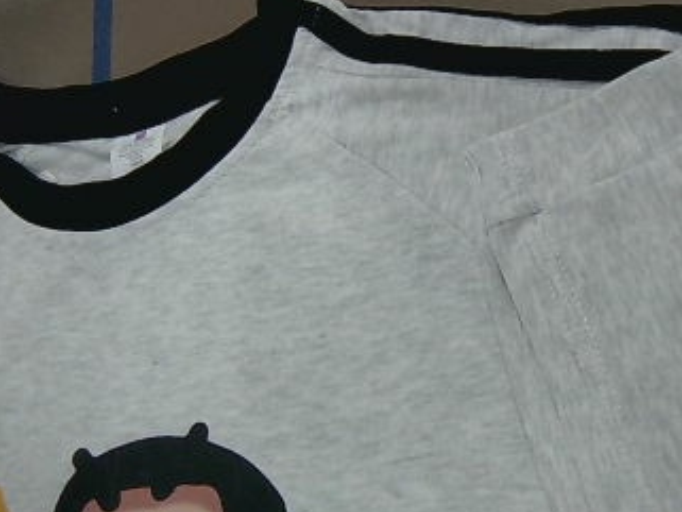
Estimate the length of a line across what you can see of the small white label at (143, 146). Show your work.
Real span: about 2.5 cm
Opposite edges: (111, 163), (162, 137)
Apparent span = sqrt((162 - 111)^2 + (163 - 137)^2) = 57 px
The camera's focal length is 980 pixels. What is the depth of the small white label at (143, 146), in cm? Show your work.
Depth = focal length * real span / apparent span = 980 * 2.5 / 57 = 43.0 cm
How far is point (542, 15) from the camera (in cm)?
35.9
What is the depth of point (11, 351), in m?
0.406
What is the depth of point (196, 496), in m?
0.354
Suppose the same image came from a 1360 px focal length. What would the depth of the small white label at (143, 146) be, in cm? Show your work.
Depth = focal length * real span / apparent span = 1360 * 2.5 / 57 = 59.6 cm
